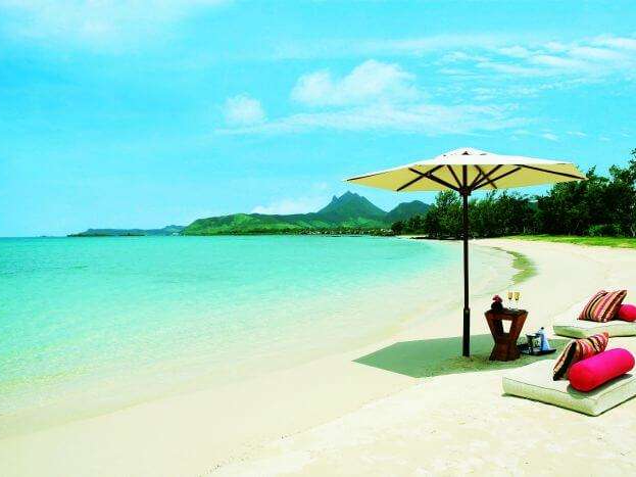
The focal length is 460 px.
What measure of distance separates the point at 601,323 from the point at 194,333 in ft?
30.0

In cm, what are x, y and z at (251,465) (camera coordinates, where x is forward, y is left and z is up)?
(426, 61, -210)

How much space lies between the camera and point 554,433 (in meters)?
4.48

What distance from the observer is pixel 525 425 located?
469cm

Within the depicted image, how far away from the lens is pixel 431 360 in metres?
7.96

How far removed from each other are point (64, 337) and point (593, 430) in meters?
12.1

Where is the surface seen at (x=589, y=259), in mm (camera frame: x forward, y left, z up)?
(29232, -17418, -1377)

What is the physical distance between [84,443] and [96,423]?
70 centimetres

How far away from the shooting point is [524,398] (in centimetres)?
540

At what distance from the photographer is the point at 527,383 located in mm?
5351

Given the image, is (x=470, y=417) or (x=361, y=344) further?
(x=361, y=344)

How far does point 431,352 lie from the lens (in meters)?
8.49

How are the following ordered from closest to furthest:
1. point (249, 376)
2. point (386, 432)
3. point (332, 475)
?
point (332, 475)
point (386, 432)
point (249, 376)

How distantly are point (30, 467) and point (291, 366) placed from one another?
4433 mm

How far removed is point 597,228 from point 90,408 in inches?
2784

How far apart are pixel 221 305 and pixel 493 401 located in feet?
39.6

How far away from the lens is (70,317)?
15269 millimetres

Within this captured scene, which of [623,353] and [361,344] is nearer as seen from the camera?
[623,353]

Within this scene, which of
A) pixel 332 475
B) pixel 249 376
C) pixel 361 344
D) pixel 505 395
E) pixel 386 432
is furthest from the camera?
pixel 361 344

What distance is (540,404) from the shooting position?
5.19 metres

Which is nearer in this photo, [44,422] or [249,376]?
[44,422]

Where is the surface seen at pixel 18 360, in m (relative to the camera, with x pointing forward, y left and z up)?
(9.89, 6.37, -2.59)

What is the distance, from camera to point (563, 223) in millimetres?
74671
